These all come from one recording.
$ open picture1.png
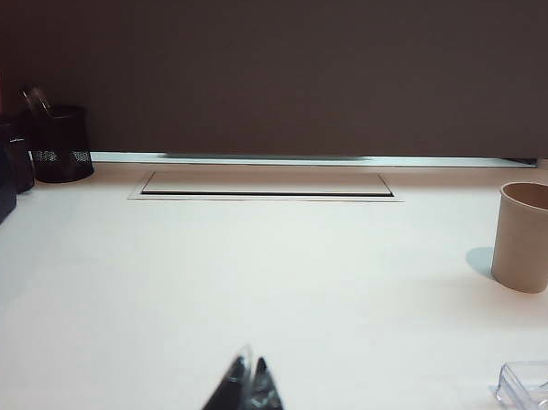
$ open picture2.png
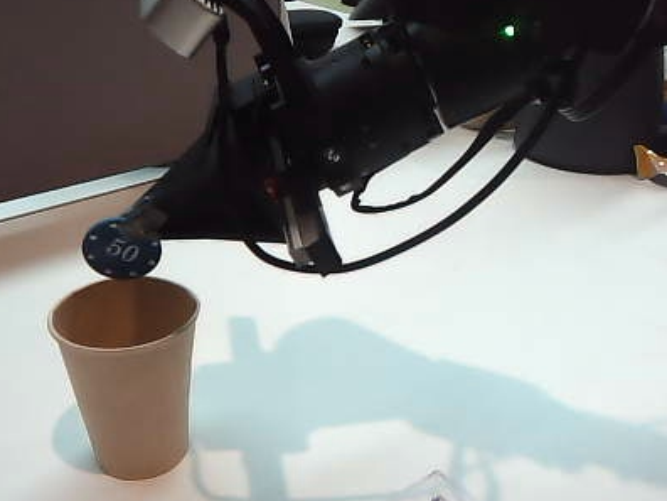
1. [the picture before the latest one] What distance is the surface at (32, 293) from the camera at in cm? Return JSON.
{"estimate_cm": 39.2}
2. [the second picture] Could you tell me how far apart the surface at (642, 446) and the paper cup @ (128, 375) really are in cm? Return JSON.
{"estimate_cm": 28.9}
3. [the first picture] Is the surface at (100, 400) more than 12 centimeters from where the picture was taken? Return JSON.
{"estimate": true}
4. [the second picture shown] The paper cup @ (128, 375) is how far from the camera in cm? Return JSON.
{"estimate_cm": 36.7}
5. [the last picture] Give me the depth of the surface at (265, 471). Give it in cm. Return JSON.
{"estimate_cm": 41.7}
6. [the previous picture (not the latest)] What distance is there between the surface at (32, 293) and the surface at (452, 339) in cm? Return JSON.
{"estimate_cm": 37.4}
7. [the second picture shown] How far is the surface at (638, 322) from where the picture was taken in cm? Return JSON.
{"estimate_cm": 55.8}
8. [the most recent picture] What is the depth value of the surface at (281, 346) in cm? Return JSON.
{"estimate_cm": 52.3}
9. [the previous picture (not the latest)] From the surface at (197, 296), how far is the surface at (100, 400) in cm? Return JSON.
{"estimate_cm": 12.2}
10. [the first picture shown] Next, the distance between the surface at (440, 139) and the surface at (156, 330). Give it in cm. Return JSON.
{"estimate_cm": 56.3}
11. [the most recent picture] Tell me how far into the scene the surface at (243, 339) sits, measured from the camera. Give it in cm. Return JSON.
{"estimate_cm": 52.9}
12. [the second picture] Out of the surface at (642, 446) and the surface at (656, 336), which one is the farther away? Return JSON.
{"estimate": "surface at (656, 336)"}
